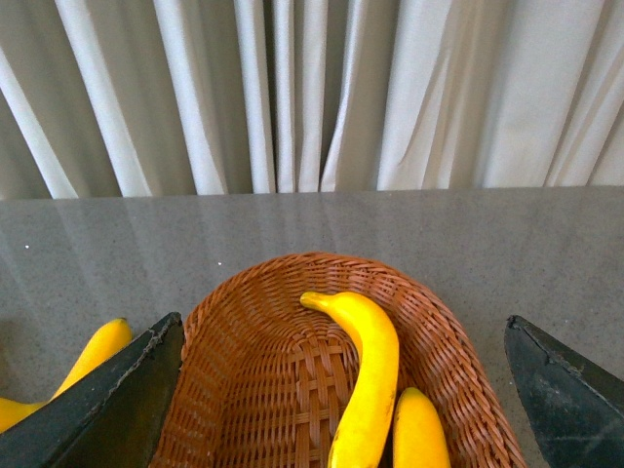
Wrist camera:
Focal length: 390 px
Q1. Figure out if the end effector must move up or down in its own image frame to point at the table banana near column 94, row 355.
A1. down

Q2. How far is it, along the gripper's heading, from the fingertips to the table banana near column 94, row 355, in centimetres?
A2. about 16 cm

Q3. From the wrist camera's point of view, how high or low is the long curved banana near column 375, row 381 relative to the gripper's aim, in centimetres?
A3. down by 17 cm

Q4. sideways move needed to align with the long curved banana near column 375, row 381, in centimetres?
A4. right by 4 cm

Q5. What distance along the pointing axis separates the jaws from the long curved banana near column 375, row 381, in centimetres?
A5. about 12 cm

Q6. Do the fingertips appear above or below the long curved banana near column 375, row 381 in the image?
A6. above

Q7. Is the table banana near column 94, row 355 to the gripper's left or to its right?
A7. left

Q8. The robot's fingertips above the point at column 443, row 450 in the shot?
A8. yes

